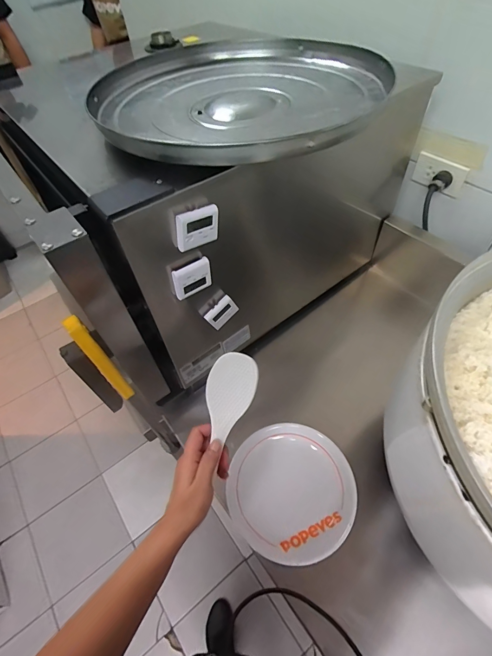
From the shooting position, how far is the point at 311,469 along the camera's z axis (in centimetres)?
60.4

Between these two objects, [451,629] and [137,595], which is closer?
[137,595]

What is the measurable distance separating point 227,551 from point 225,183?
119.3 cm

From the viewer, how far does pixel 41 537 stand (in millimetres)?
1194

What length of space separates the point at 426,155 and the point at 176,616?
150.5 centimetres

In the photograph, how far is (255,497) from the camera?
60.1 cm

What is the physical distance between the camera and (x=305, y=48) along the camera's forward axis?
639 millimetres

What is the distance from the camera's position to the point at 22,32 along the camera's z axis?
1606 millimetres

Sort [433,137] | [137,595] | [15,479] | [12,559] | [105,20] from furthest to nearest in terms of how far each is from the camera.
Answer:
1. [105,20]
2. [15,479]
3. [12,559]
4. [433,137]
5. [137,595]

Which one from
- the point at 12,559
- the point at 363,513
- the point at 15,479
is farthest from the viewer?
the point at 15,479

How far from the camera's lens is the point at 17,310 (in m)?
1.843

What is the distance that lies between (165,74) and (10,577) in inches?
60.57

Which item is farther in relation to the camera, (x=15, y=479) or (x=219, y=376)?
(x=15, y=479)

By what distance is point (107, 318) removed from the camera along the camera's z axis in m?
0.797

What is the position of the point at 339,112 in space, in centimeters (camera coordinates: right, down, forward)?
(13.8, -32.0, 48.9)

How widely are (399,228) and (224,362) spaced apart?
65.7cm

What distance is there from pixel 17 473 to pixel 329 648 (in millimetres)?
1282

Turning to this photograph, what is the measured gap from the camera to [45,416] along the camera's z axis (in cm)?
147.0

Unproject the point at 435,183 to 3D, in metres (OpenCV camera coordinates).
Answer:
(0.427, -0.325, 0.744)

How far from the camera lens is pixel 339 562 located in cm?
80.1

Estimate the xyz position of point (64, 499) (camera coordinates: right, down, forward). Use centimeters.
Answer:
(-70.0, 66.2, 127.1)

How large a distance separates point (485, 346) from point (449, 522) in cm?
24.1

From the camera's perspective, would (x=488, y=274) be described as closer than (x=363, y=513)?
Yes
